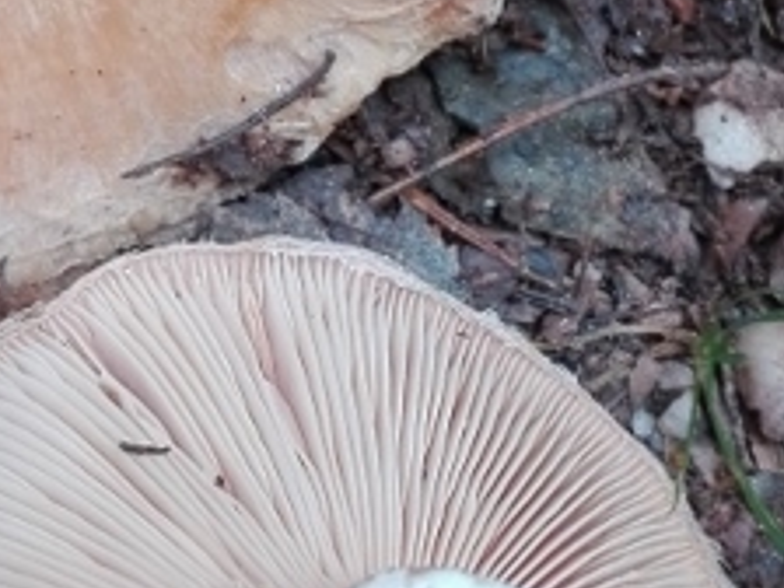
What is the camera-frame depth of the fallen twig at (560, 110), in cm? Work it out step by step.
Edge pixels: (373, 194), (718, 62)
Physical size across the view ≈ 5.2 cm
Size in pixels = √((718 − 373)² + (194 − 62)²) = 369 px
Focal length ≈ 2000 px
Depth = focal length × physical size ÷ size in pixels = 2000 × 5.2 ÷ 369 = 28.2 cm
